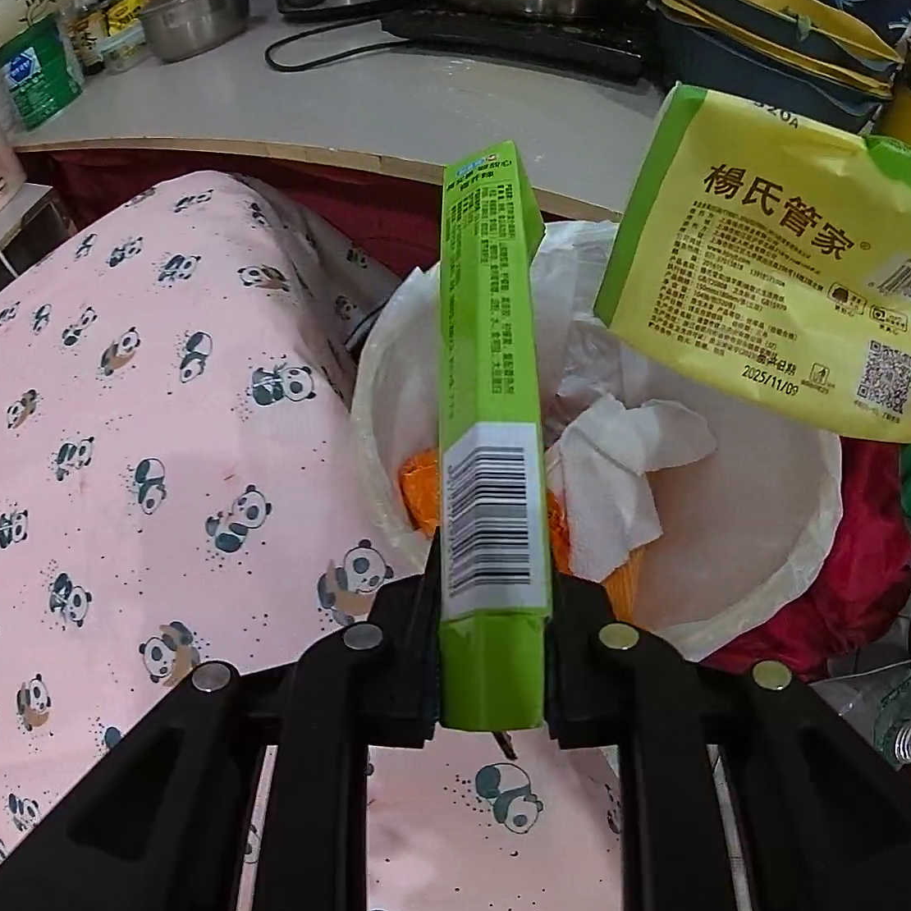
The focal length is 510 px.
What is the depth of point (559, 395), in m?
0.407
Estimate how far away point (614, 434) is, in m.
0.344
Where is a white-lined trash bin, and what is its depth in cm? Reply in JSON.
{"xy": [735, 525], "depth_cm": 28.8}
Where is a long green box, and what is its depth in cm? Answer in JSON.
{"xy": [489, 336], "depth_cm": 9.8}
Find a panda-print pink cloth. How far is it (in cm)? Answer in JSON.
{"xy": [79, 492], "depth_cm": 21.8}
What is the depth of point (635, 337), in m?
0.159
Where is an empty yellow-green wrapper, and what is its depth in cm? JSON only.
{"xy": [801, 287], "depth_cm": 13.5}
